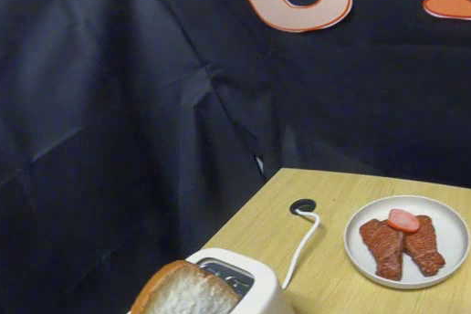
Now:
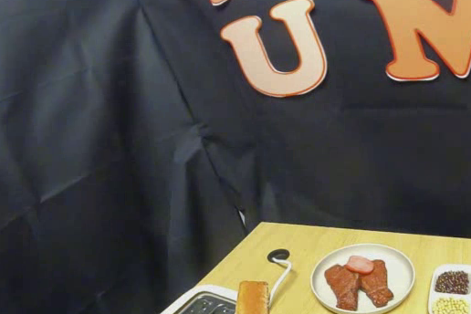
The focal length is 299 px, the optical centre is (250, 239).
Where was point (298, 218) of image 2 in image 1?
[324, 164]
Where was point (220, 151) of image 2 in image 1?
[232, 92]
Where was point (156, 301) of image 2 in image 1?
[168, 262]
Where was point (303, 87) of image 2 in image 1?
[325, 21]
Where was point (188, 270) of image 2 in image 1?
[203, 220]
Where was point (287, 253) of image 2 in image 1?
[314, 204]
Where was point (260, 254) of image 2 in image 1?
[281, 204]
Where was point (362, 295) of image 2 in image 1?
[408, 260]
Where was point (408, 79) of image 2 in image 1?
[449, 17]
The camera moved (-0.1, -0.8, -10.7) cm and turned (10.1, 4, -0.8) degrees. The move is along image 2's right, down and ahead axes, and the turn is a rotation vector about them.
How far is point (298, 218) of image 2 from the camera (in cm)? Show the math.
Same point in image 1: (324, 164)
Lens distortion: too large to triangulate
Depth ≈ 103.1 cm
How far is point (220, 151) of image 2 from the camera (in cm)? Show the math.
Same point in image 1: (232, 92)
Lens distortion: too large to triangulate
Depth ≈ 101.8 cm
